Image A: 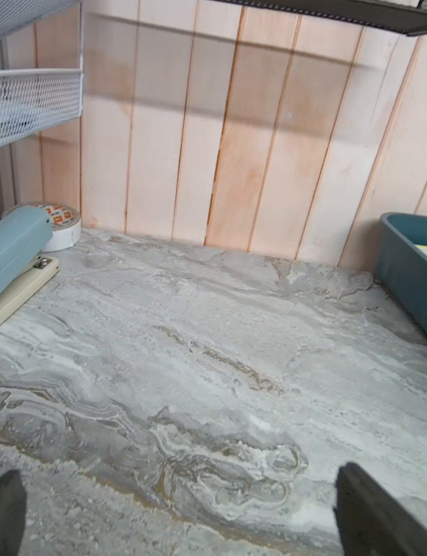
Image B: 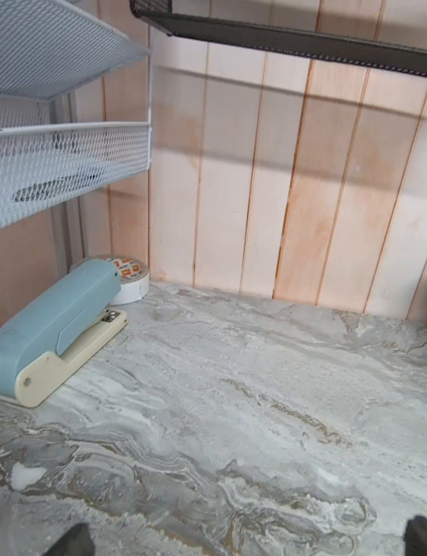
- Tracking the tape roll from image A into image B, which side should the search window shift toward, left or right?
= right
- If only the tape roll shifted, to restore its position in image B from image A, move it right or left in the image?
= right
